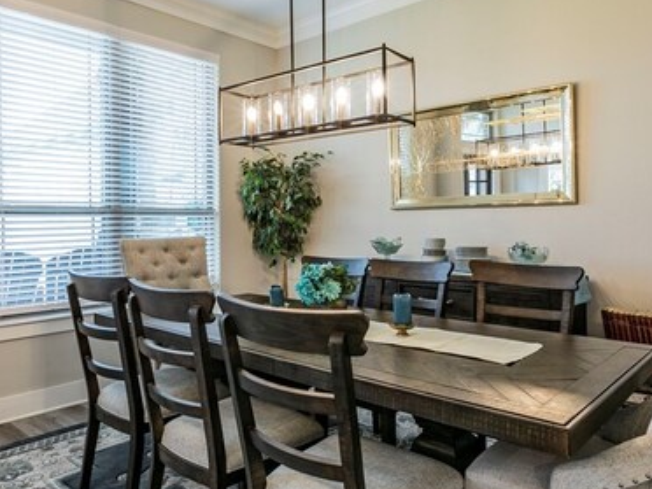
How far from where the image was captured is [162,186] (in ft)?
13.1

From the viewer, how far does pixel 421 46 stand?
148 inches

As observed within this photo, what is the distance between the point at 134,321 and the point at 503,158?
2458 millimetres

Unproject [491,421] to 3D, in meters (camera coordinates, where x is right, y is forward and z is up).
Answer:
(0.38, 1.27, -0.40)

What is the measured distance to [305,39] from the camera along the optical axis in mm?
4488

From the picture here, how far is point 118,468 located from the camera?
8.48 ft

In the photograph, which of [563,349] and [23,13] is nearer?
[563,349]

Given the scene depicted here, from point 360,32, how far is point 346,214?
1.42 metres

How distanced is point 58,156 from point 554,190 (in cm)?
306

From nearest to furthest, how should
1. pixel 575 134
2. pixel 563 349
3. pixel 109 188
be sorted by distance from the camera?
pixel 563 349 < pixel 575 134 < pixel 109 188

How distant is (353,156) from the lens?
165 inches

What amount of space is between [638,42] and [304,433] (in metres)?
2.65

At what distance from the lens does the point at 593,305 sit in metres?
3.07

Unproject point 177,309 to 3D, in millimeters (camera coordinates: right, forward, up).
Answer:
(-441, 1626, -189)

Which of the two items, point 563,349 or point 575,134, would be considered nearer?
point 563,349

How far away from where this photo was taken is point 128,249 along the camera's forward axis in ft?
10.0

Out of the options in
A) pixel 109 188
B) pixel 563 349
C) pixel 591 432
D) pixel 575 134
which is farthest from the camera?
pixel 109 188

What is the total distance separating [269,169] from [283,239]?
22.6 inches

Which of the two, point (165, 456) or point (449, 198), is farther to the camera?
point (449, 198)

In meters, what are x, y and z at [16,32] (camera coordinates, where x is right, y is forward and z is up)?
(-1.88, 3.19, 1.29)

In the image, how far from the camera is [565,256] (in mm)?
3160

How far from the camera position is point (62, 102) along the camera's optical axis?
3413 mm

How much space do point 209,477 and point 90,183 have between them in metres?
2.48
